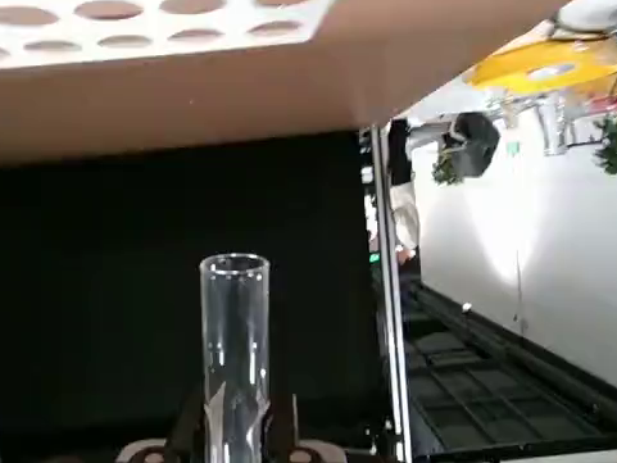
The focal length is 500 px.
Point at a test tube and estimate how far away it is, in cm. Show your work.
Position in the image: (234, 278)
Edges: (205, 405), (266, 405)
Size in pixels = 266 - 205 = 61 px
Actual size ≈ 1.7 cm
Distance from the camera = focal length · actual size / size in pixels = 500 · 1.7 / 61 = 13.9 cm
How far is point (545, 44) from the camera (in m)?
0.645
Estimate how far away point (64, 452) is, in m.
1.384
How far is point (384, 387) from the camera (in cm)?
136.4
